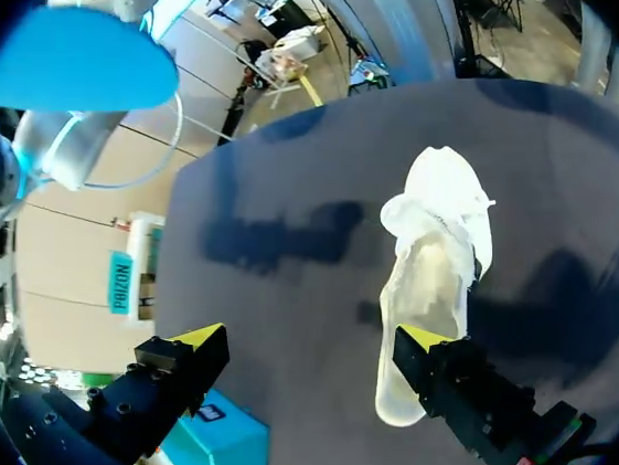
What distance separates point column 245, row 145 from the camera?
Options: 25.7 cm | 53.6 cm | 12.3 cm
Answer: 53.6 cm
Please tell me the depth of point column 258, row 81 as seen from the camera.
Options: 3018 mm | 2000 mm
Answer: 2000 mm
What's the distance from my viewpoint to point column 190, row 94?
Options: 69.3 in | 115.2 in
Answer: 69.3 in
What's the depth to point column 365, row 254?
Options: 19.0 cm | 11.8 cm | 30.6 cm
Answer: 30.6 cm
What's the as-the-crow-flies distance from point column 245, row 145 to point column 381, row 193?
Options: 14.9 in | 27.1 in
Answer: 14.9 in
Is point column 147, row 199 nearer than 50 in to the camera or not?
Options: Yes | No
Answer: No
